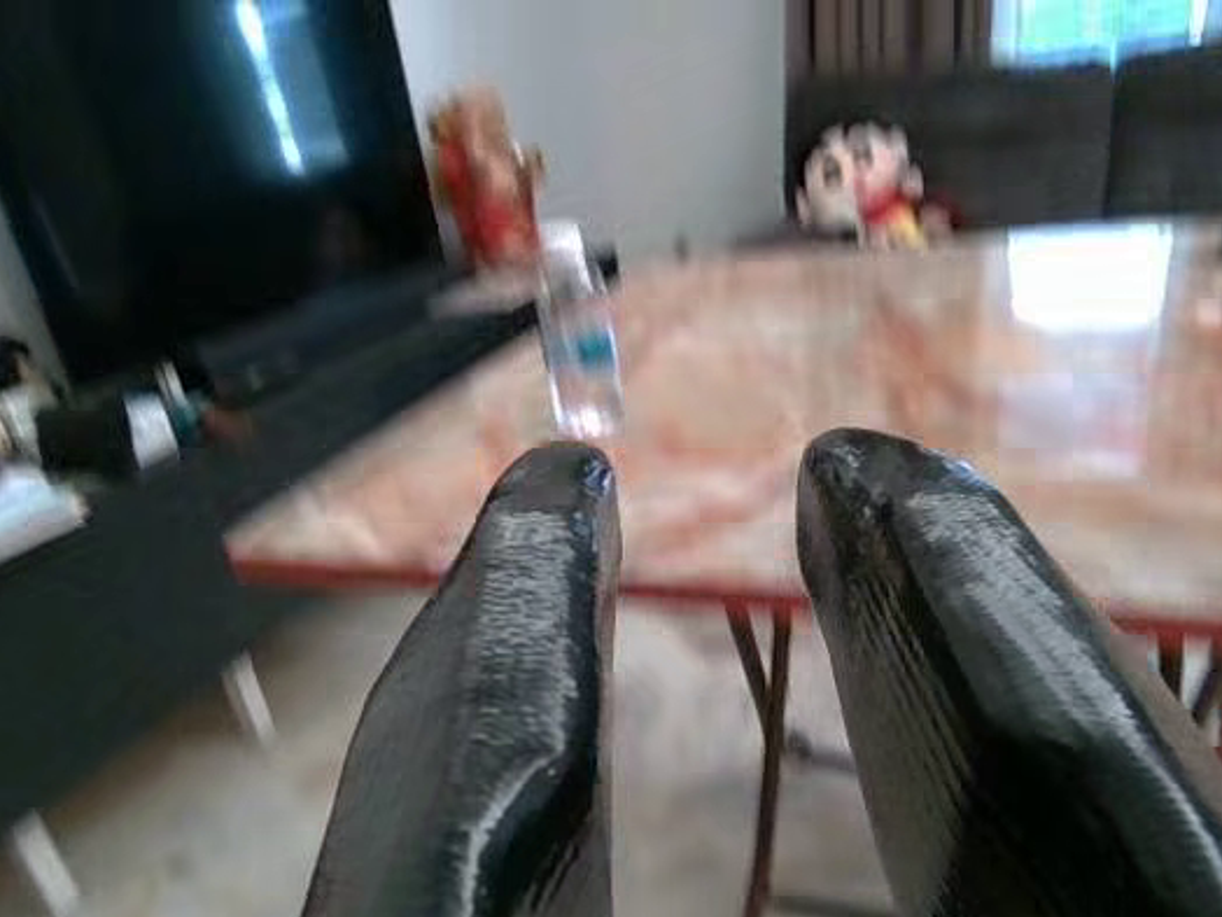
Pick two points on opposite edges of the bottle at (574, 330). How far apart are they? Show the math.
Actual size ≈ 5.0 cm
Edges: (543, 335), (612, 325)
Size in the image = √((612 - 543)² + (335 - 325)²) = 70 px
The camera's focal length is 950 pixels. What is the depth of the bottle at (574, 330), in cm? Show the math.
Distance = focal length × actual size / size in the image = 950 × 5.0 / 70 = 67.9 cm
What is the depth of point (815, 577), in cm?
9.3
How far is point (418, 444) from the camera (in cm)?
68.1
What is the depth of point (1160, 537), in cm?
42.5
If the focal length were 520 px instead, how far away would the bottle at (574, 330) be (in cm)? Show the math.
Distance = focal length × actual size / size in the image = 520 × 5.0 / 70 = 37.1 cm
